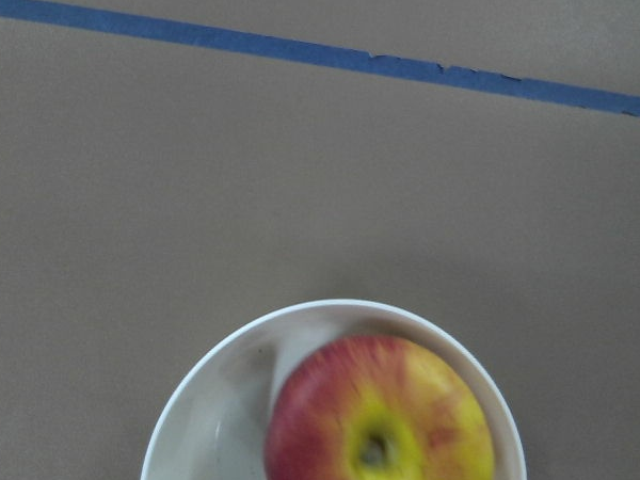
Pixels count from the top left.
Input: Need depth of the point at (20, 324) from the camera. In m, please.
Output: 0.195m
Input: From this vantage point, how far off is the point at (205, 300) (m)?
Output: 0.201m
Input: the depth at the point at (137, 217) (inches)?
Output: 8.0in
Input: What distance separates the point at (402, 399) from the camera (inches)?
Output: 6.2in
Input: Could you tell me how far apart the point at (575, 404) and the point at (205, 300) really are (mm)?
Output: 160mm
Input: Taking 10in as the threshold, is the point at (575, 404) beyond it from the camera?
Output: no
